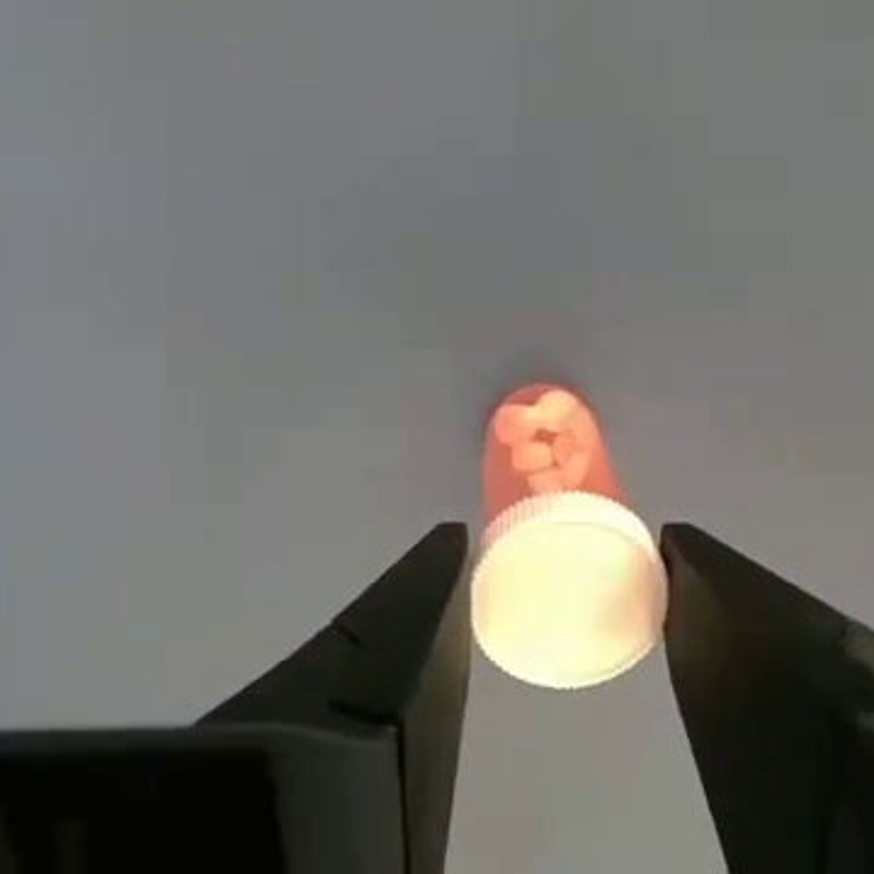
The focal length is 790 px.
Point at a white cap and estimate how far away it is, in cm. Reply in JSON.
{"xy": [571, 571], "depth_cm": 9.7}
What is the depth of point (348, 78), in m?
0.139
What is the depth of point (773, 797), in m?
0.074
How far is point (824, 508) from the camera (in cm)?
15.8
